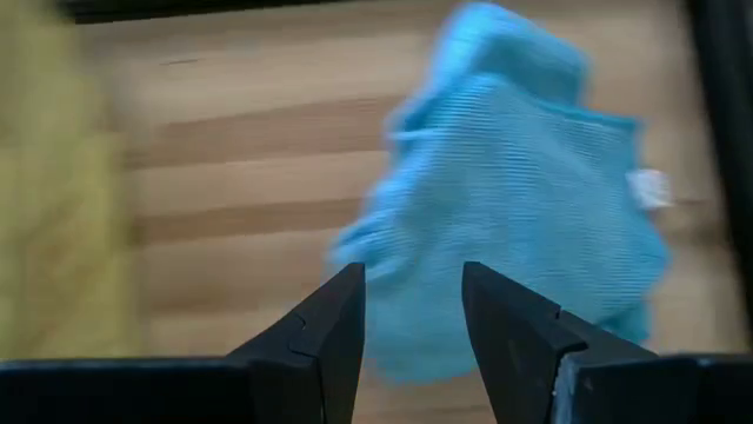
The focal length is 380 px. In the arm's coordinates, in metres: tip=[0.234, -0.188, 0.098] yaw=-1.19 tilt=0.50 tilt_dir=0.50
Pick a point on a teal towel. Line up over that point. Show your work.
Teal towel: at (502, 192)
Going straight down, the gripper lands at: (416, 274)
Error right in the picture ≈ 0.043 m
Error up in the picture ≈ 0.040 m
Picture right, in the arm's axes = (cos(yaw), sin(yaw)) = (cos(-1.19), sin(-1.19)) = (0.372, -0.928)
Picture up, in the arm's axes = (-sin(yaw), cos(yaw)) = (0.928, 0.372)
Move = error right × picture right + error up × picture up = 0.043 × (0.372, -0.928) + 0.040 × (0.928, 0.372) = (0.053, -0.025) m
Target = tip + move = (0.234, -0.188) + (0.053, -0.025) = (0.287, -0.213) m
Length of the move = √(0.053² + (-0.025)²) = 0.059 m
Lined up before the move (within 0.02 m)? 0.059 ≥ 0.02, so no
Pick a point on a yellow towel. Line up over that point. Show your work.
Yellow towel: at (66, 289)
Going straight down, the gripper lands at: (416, 274)
Error right in the picture ≈ -0.163 m
Error up in the picture ≈ -0.007 m
Picture right, in the arm's axes = (cos(yaw), sin(yaw)) = (cos(-1.19), sin(-1.19)) = (0.372, -0.928)
Picture up, in the arm's axes = (-sin(yaw), cos(yaw)) = (0.928, 0.372)
Move = error right × picture right + error up × picture up = -0.163 × (0.372, -0.928) + (-0.007) × (0.928, 0.372) = (-0.067, 0.149) m
Target = tip + move = (0.234, -0.188) + (-0.067, 0.149) = (0.167, -0.039) m
Length of the move = √((-0.067)² + 0.149²) = 0.163 m
Lined up before the move (within 0.02 m)? 0.163 ≥ 0.02, so no
